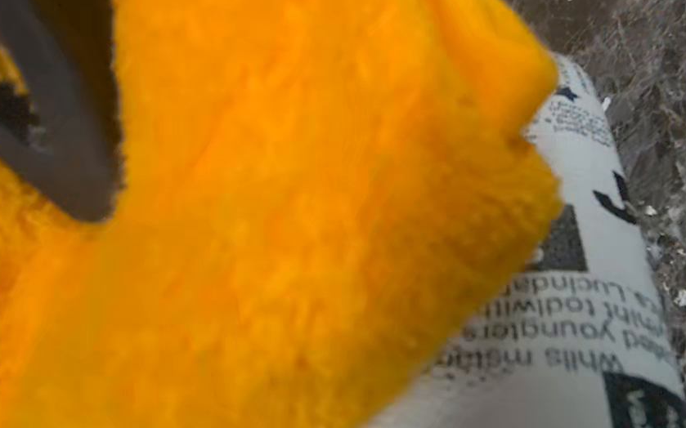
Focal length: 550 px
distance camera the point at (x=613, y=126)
21.3 cm
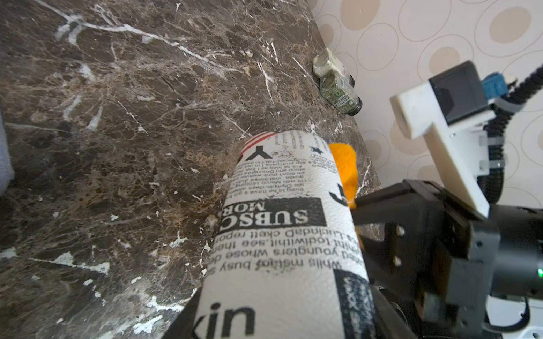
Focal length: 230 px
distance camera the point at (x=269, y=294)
6.9 cm
